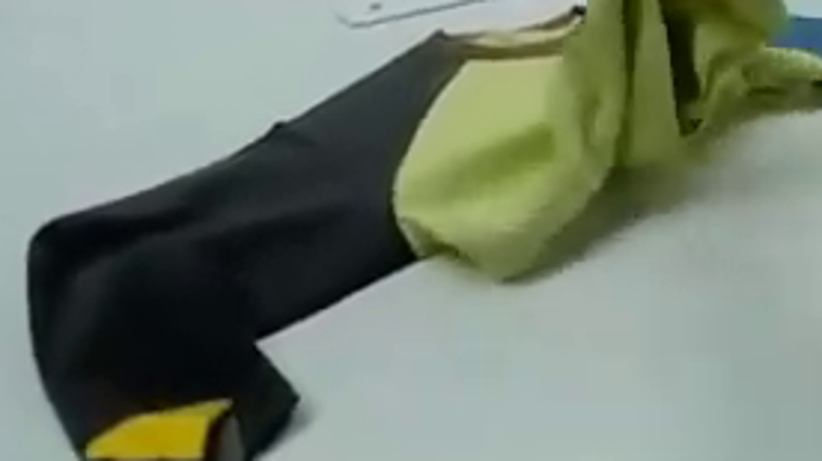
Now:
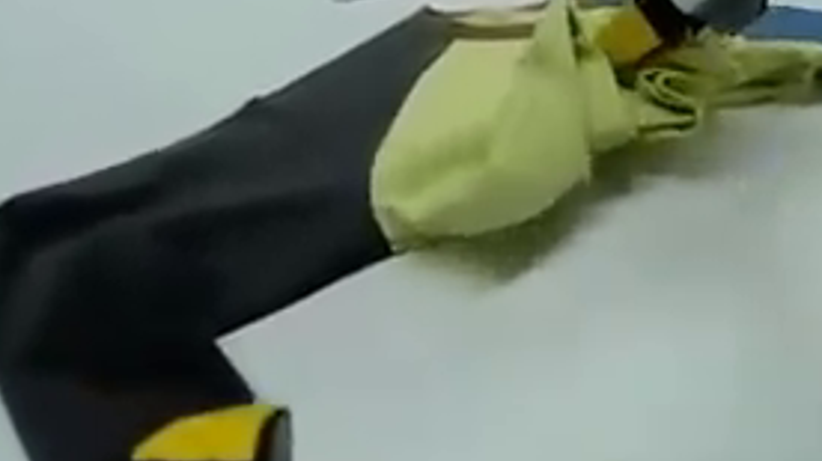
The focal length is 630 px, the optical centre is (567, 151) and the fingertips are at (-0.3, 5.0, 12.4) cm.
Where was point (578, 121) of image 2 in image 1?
[605, 124]
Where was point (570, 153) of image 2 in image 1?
[593, 159]
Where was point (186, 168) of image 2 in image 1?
[217, 189]
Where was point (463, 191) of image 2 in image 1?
[484, 202]
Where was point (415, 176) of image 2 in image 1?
[436, 189]
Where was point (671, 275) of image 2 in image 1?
[685, 279]
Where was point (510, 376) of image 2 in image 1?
[536, 375]
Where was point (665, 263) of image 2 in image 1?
[684, 270]
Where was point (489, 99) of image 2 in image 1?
[506, 113]
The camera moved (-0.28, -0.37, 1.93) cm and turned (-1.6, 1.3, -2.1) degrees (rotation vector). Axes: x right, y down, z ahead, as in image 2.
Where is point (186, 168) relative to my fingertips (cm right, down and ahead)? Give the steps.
Same point in image 1: (217, 189)
Lens distortion: too large to triangulate
Estimated depth ≈ 26.8 cm
Right of the camera ≈ -18.7 cm
Down from the camera ≈ 0.8 cm
From the fingertips = (right, down, depth) − fingertips = (-18.7, 0.8, 26.8) − (-0.3, 5.0, 12.4) = (-18.4, -4.2, 14.4) cm
If I closed now, would that point be between the fingertips? no
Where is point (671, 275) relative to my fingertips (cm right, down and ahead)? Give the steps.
Same point in image 1: (685, 279)
Lens distortion: too large to triangulate
Estimated depth ≈ 25.1 cm
Right of the camera = (x − centre x) × depth ÷ focal length = (671 − 567) × 25.1 ÷ 630 = 4.1 cm
Down from the camera = (y − centre y) × depth ÷ focal length = (275 − 151) × 25.1 ÷ 630 = 4.9 cm
From the fingertips = (right, down, depth) − fingertips = (4.1, 4.9, 25.1) − (-0.3, 5.0, 12.4) = (4.4, -0.1, 12.7) cm
If I closed now, would that point be between the fingertips? no
